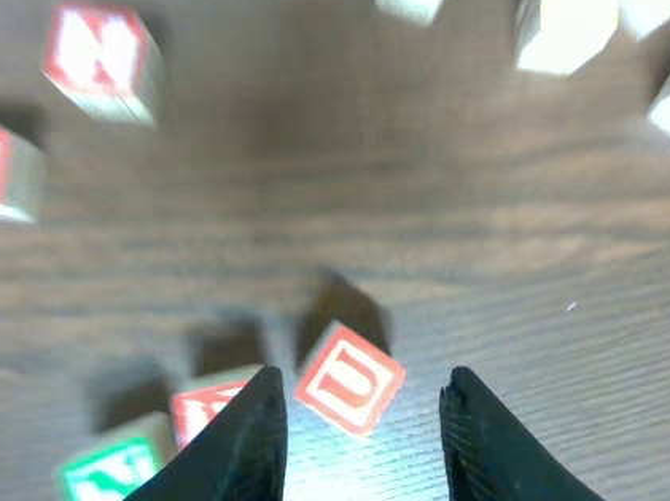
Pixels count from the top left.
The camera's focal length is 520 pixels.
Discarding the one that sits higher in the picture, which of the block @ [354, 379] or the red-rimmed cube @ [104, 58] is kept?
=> The block.
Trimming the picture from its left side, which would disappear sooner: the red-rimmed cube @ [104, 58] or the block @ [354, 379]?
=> The red-rimmed cube.
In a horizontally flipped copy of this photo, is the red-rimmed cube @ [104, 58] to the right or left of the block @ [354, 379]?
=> Right.
